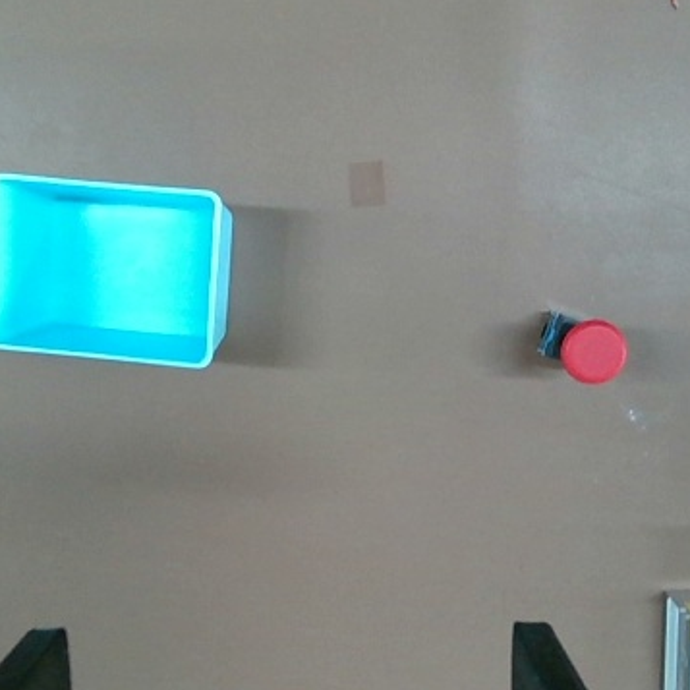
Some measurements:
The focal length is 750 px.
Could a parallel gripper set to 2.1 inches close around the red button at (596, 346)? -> yes
